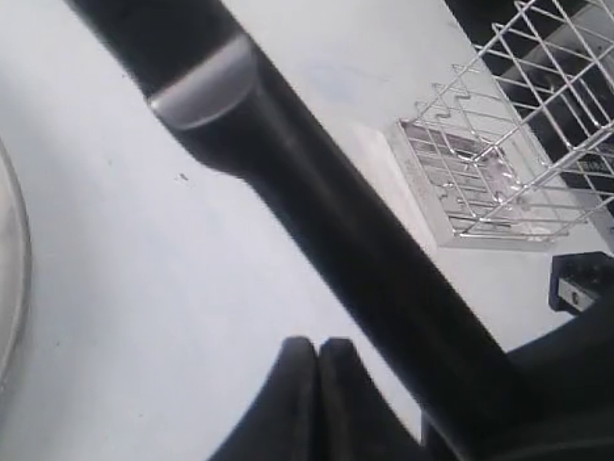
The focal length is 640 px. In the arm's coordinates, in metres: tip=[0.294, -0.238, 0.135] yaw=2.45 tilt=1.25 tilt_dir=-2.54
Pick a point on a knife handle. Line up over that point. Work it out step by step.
Knife handle: pixel (337, 242)
Spot straight below the gripper: (318, 384)
Offset right in the picture ≈ -0.016 m (measured parallel to the ground, though from here the point appears right of the landing spot)
Offset up in the picture ≈ 0.009 m
Picture right, in the arm's axes = (cos(yaw), sin(yaw)) = (cos(2.45), sin(2.45)) = (-0.770, 0.638)
Picture up, in the arm's axes = (-sin(yaw), cos(yaw)) = (-0.638, -0.770)
Move = offset right * picture right + offset up * picture up = -0.016 * (-0.770, 0.638) + 0.009 * (-0.638, -0.770) = (0.007, -0.017) m
Target = tip + move = (0.294, -0.238) + (0.007, -0.017) = (0.301, -0.255) m
Length of the move = sqrt(0.007^2 + (-0.017)^2) = 0.018 m
Lined up already (within 0.02 m)? 0.018 < 0.02, so yes
